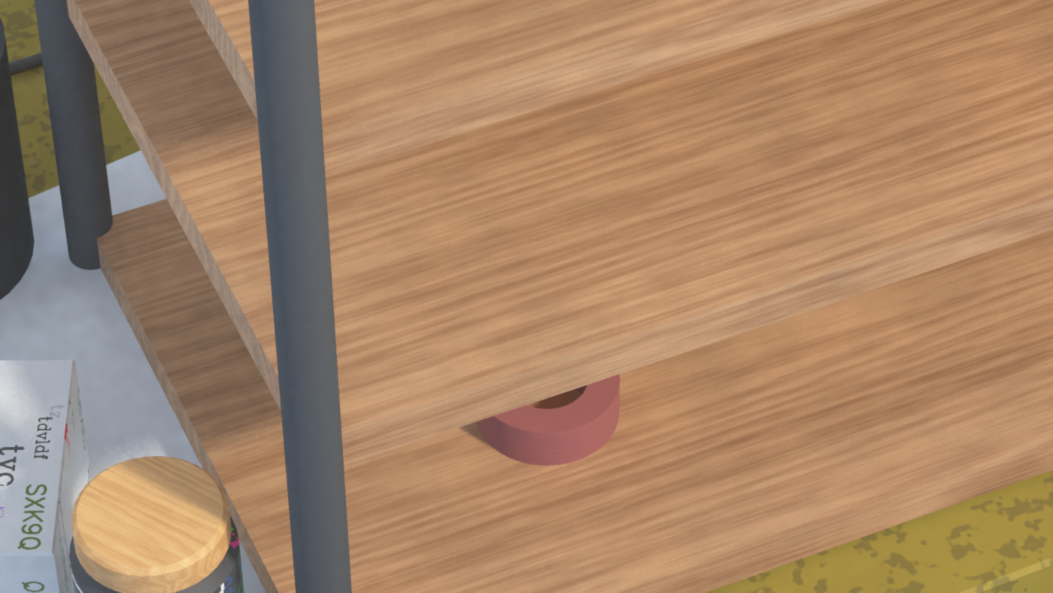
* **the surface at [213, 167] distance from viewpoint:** 4.5ft.
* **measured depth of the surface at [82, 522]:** 4.4ft.
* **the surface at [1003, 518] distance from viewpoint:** 4.8ft.
